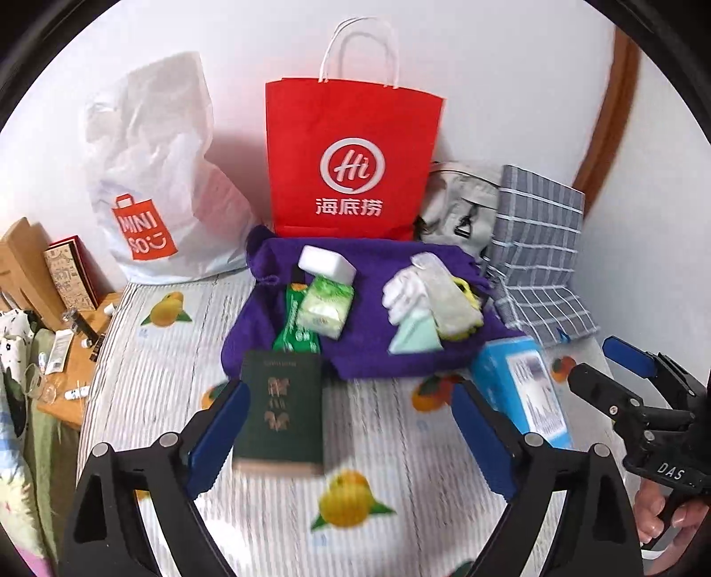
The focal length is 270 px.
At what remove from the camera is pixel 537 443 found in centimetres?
6.4

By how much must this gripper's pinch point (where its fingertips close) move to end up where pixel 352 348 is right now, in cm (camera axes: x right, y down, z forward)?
(0.2, 1.4, 20.5)

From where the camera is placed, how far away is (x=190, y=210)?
259 millimetres

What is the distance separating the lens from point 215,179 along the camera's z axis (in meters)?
0.287

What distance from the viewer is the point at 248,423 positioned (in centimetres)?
20.9

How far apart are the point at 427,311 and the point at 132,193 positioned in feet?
1.272

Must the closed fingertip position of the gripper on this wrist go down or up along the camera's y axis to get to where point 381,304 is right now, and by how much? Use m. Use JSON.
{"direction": "up", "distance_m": 0.041}

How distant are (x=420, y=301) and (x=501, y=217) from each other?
199 millimetres

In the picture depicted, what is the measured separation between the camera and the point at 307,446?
0.205 metres

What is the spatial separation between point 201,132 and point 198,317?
24.3cm

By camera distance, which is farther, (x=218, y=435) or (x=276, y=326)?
(x=276, y=326)

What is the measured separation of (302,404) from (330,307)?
0.442 ft

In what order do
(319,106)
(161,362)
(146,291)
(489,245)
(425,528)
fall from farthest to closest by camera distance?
(489,245) → (146,291) → (161,362) → (319,106) → (425,528)

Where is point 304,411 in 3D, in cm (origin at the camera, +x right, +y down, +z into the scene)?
(-4.1, 9.0, 22.4)

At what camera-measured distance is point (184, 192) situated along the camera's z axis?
24.2cm

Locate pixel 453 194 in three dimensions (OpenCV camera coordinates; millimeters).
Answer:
(167, -188, 399)

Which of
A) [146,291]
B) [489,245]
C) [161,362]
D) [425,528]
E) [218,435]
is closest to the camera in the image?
[218,435]

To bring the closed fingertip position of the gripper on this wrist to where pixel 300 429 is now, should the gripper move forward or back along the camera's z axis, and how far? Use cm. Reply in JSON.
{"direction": "forward", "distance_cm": 8.2}

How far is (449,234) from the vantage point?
0.438 meters

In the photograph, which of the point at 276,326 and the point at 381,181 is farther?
the point at 381,181

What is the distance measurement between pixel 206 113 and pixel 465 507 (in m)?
0.526

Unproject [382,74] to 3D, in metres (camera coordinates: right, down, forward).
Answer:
(0.051, -0.376, 0.317)

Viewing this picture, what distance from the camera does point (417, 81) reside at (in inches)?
12.89

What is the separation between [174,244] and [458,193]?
1.412 feet

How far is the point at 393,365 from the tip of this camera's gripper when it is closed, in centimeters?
17.6

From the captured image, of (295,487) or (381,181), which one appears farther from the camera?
(381,181)

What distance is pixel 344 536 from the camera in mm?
200
